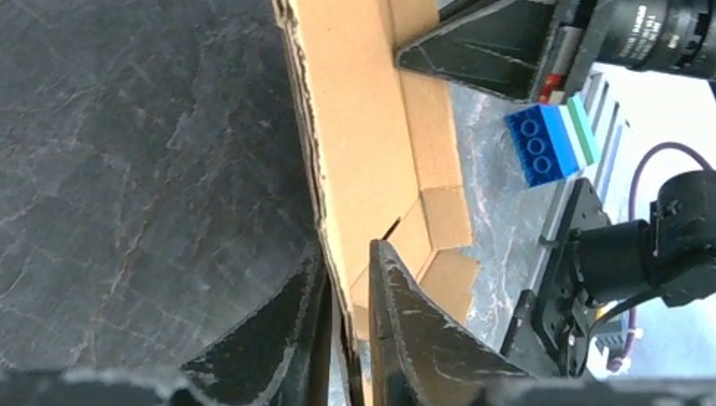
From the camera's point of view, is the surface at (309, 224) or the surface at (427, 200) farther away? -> surface at (427, 200)
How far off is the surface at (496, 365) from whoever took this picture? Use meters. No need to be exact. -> 0.08
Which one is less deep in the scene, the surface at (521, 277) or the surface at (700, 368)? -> surface at (521, 277)
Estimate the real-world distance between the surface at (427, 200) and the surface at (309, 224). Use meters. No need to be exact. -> 0.11
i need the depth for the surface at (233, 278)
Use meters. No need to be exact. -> 0.29
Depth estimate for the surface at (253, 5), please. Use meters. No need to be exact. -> 0.34
